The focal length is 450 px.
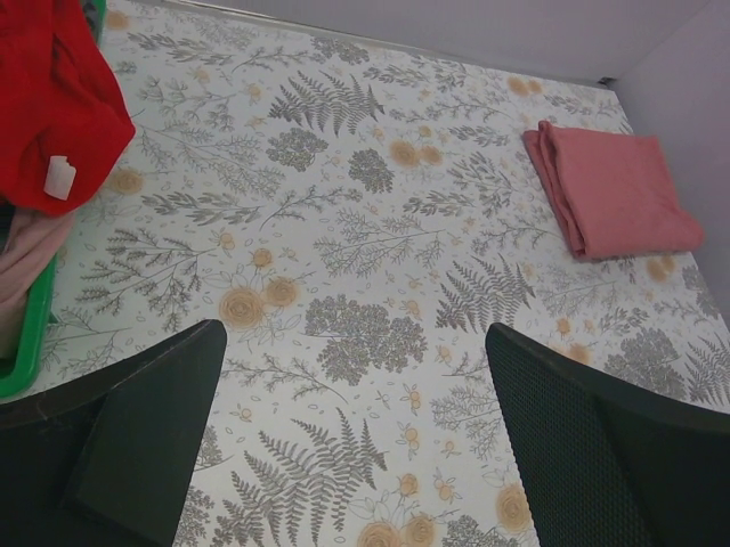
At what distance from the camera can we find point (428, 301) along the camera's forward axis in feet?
1.60

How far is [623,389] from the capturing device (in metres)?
0.09

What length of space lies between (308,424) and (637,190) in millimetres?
610

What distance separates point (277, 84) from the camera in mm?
525

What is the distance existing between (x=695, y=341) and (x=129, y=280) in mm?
735

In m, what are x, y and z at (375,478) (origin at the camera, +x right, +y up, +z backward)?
(0.018, -0.178, -0.395)

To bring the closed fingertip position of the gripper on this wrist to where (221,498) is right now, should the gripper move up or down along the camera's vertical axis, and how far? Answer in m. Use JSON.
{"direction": "down", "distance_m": 0.154}

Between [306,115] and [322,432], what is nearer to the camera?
[322,432]

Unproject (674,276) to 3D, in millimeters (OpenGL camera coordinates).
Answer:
(488, 2, -677)

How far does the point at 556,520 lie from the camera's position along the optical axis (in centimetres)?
9.7

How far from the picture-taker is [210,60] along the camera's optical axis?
501mm

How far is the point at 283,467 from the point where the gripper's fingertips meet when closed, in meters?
0.27

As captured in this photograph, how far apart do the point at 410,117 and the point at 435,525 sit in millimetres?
474

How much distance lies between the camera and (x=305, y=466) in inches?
14.85

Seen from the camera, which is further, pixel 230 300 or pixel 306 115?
pixel 306 115

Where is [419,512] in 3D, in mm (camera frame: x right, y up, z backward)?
(57, -210, -398)

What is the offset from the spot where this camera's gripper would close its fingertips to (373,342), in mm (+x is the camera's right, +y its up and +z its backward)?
(19, -46, -295)

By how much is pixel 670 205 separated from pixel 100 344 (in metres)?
0.80

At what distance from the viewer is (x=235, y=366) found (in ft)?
1.27

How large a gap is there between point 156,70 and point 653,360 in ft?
2.30

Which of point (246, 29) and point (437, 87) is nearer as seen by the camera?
point (246, 29)

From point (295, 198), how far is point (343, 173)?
0.07m

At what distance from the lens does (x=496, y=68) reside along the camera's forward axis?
2.333 feet

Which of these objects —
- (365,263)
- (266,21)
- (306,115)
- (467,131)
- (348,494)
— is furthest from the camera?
(467,131)

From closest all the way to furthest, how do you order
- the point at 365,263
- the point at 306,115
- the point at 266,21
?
the point at 365,263
the point at 306,115
the point at 266,21

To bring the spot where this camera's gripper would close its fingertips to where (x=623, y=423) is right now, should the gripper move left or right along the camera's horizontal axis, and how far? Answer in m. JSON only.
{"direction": "right", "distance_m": 0.045}

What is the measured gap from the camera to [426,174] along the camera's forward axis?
1.835 feet
